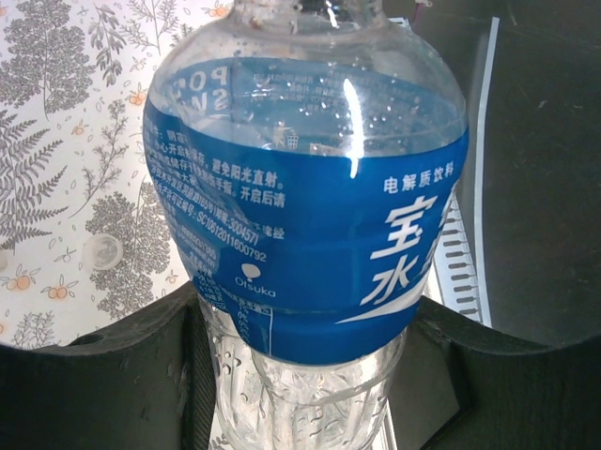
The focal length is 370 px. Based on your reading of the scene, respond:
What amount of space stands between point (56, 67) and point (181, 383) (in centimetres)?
43.1

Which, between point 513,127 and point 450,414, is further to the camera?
point 513,127

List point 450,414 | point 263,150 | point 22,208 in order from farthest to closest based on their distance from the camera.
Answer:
point 22,208
point 450,414
point 263,150

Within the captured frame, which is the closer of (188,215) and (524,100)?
(188,215)

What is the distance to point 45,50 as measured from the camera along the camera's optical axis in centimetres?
39.5

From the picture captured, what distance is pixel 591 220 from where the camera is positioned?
0.37 metres

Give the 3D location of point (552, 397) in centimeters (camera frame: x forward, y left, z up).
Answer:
(4.7, -3.3, -2.2)

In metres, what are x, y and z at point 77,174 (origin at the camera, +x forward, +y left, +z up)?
(0.359, 0.216, 0.050)

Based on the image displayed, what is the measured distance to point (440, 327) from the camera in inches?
3.33

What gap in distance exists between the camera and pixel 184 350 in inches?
3.66

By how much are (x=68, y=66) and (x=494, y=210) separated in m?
0.47

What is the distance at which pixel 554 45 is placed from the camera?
425mm

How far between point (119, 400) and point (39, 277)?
1.115 ft

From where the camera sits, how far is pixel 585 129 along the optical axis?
0.40 m

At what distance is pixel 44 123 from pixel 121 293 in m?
0.20

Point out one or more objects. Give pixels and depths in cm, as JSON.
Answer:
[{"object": "bottle", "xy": [310, 216], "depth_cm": 5.4}]

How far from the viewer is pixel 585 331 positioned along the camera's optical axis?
341 mm

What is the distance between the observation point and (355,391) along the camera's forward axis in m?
0.09
